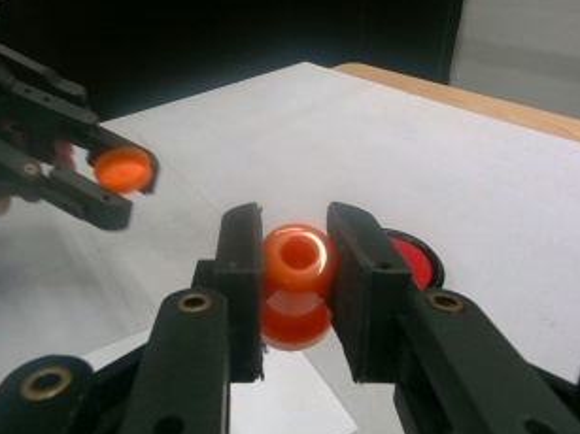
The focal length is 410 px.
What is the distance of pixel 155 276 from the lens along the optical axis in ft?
0.870

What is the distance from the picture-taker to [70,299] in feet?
0.826

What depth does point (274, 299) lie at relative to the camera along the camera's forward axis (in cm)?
9.4

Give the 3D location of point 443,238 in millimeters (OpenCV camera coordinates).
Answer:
(102, 15, 283)

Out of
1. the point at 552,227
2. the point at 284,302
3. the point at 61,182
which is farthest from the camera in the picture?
the point at 552,227

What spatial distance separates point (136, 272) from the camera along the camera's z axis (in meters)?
0.269

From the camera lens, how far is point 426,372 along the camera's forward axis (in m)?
0.068

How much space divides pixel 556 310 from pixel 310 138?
257 millimetres

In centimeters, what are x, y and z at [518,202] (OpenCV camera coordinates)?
(16.6, -1.0, 31.1)

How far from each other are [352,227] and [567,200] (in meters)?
0.284

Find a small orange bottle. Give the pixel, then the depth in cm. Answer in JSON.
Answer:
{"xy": [299, 282], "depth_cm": 9.1}

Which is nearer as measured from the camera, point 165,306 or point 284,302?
point 165,306

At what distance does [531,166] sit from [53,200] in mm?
351

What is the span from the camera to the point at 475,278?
252 mm

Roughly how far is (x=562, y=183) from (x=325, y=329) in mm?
307

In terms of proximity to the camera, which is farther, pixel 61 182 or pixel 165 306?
pixel 61 182

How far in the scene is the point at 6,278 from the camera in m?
0.269

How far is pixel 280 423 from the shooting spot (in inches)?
7.28
